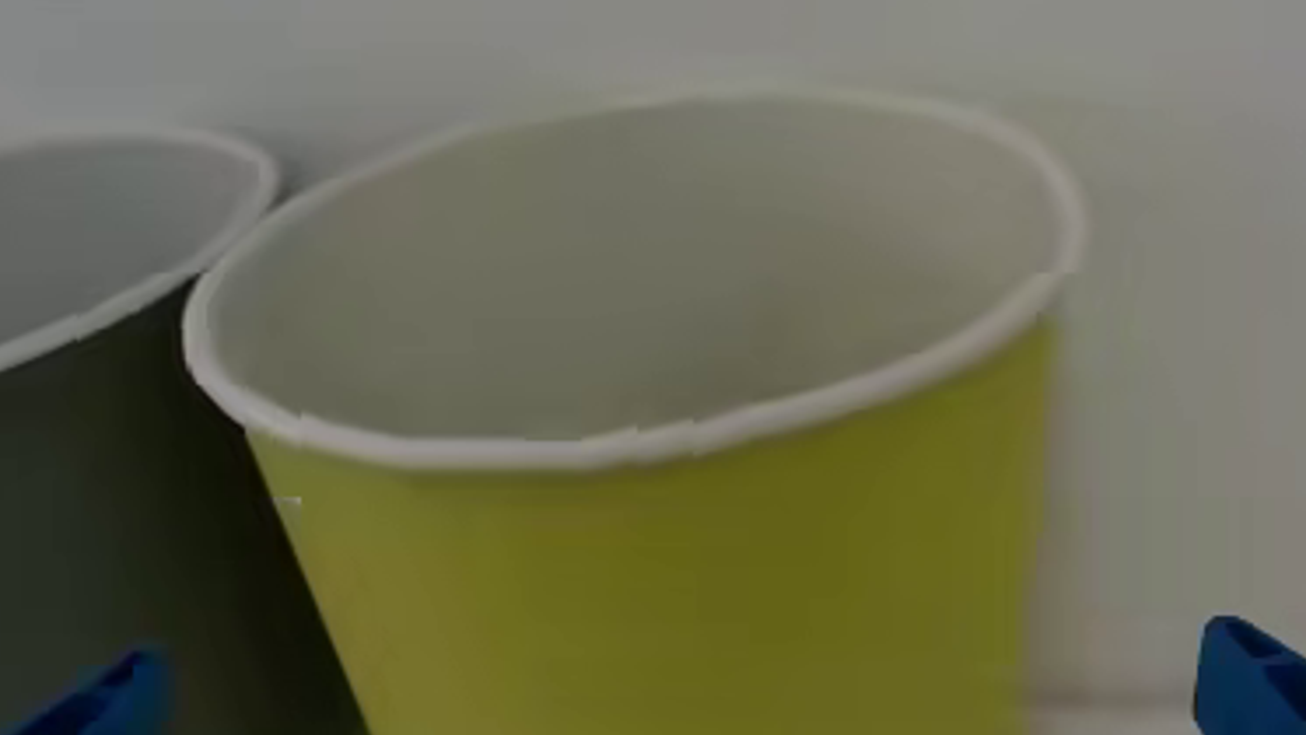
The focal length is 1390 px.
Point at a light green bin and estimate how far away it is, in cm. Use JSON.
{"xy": [698, 729], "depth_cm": 27.5}
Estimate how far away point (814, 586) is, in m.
0.259
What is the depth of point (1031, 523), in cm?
31.0
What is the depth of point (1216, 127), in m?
0.395
